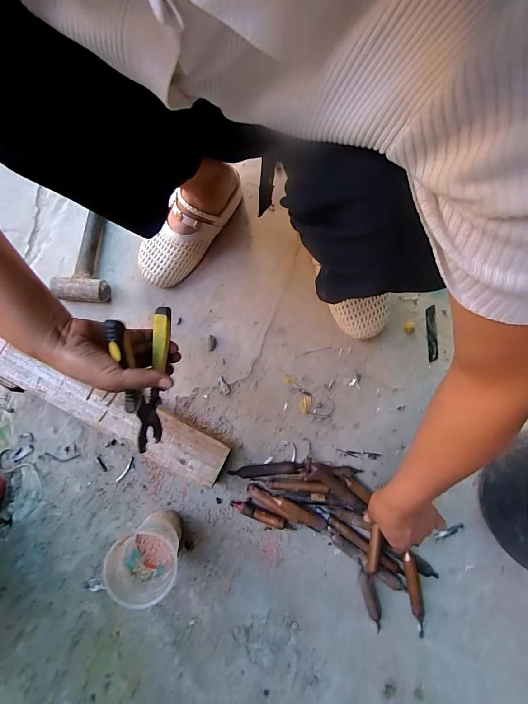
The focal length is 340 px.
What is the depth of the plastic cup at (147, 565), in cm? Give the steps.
Endpoints: (150, 514), (150, 607)
True size ≈ 13.3 cm
Size in the image = 607 − 514 = 93 px
Distance = focal length × true size ÷ size in the image = 340 × 13.3 ÷ 93 = 48.6 cm
